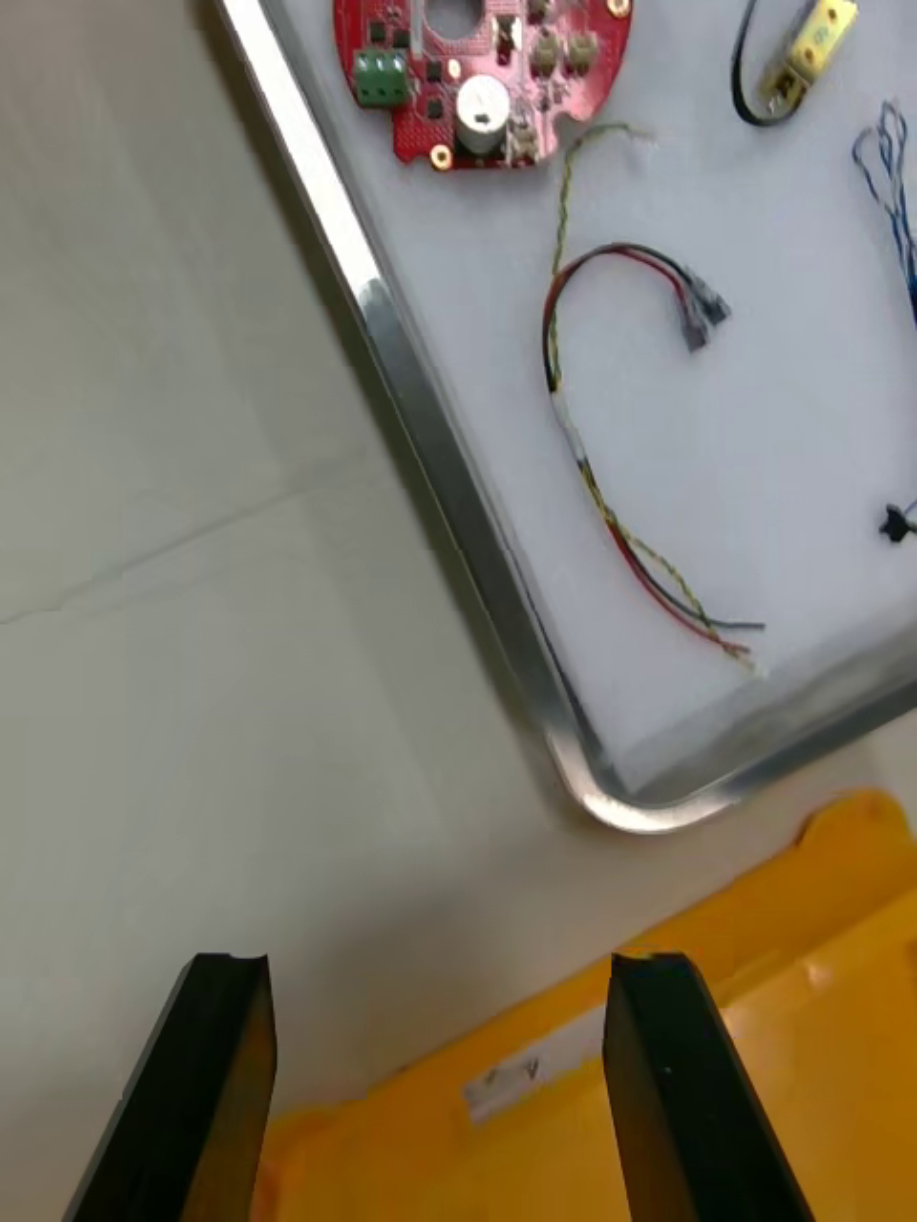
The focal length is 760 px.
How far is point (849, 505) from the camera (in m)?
0.288
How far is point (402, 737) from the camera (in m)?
0.271
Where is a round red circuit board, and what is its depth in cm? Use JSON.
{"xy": [488, 77], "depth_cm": 22.5}
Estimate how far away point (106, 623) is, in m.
0.244
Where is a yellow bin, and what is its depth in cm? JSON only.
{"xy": [805, 955], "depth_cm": 25.3}
